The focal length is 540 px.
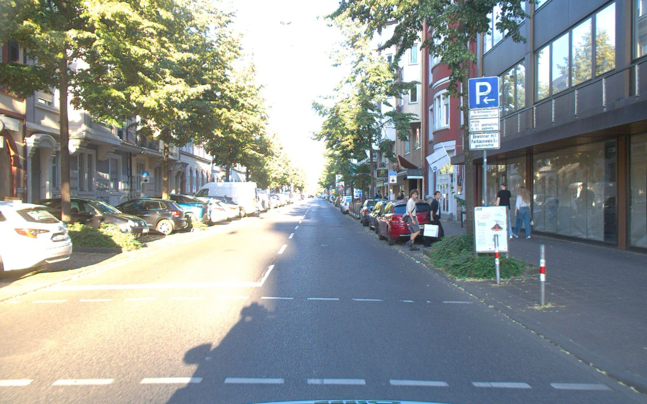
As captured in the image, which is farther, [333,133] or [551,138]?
[333,133]

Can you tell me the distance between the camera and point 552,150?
59.3 feet

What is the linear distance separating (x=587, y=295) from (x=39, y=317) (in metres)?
7.87

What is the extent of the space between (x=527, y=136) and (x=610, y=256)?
16.8 feet

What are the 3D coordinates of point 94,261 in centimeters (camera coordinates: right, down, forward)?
(-578, 148, 1344)

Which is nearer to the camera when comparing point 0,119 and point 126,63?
point 126,63

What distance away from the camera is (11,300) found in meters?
8.52

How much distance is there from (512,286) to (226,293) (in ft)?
16.1

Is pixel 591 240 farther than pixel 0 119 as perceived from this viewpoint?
No

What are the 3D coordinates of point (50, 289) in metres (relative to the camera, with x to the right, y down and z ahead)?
(-4.84, 1.51, 9.48)

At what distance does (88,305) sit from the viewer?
8.10 metres

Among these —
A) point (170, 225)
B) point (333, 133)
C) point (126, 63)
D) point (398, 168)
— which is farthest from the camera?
point (398, 168)

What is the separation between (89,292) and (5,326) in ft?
8.03

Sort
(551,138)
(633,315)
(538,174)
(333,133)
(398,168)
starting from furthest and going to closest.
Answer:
1. (398,168)
2. (333,133)
3. (538,174)
4. (551,138)
5. (633,315)

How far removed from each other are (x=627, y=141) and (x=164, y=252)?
42.0 feet

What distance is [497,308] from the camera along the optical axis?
7965 mm

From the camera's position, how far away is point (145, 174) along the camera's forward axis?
118 feet

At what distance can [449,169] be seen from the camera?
3148 centimetres

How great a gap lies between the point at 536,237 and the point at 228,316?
1353cm

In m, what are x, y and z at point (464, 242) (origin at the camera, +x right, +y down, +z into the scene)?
(3.18, 0.98, 12.78)

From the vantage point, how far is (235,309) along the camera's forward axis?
756 cm

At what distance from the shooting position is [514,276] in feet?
34.4

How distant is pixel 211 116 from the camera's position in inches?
1064
